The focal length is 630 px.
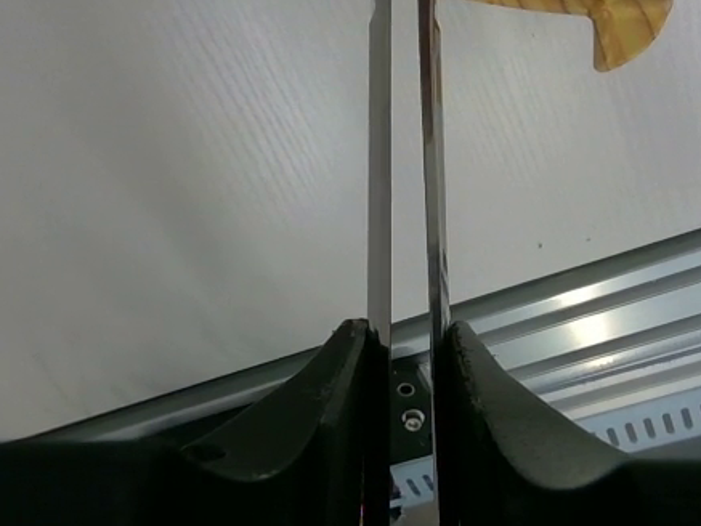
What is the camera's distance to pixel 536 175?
0.288 metres

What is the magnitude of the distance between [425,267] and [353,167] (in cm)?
6.5

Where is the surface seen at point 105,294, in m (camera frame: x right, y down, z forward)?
(-0.136, 0.017, 0.359)

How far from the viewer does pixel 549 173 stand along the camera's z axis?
0.287 meters

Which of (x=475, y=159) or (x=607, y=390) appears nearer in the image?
(x=475, y=159)

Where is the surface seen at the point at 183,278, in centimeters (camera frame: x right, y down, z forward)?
(-8.9, 0.8, 34.6)

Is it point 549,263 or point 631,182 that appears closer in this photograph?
point 631,182

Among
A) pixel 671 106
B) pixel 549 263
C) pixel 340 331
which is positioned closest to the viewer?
pixel 340 331

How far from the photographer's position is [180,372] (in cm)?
38.5

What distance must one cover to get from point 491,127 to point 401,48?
0.053 m

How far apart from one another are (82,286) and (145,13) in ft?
0.520

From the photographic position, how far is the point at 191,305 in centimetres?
35.6

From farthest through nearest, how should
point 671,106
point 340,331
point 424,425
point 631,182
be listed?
point 424,425 > point 631,182 > point 671,106 > point 340,331

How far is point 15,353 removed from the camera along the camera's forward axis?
1.289ft

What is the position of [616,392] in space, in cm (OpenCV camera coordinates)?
(15.3, 7.5, 35.0)

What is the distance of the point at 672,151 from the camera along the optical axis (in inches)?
10.72

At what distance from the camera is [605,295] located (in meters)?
0.317

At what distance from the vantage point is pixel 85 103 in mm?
299

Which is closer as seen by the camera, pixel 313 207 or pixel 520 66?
pixel 520 66

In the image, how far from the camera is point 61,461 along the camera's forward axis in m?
0.036

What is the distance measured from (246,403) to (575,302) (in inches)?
8.00

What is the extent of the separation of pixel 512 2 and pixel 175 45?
0.148 metres

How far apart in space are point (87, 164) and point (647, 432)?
0.344 m
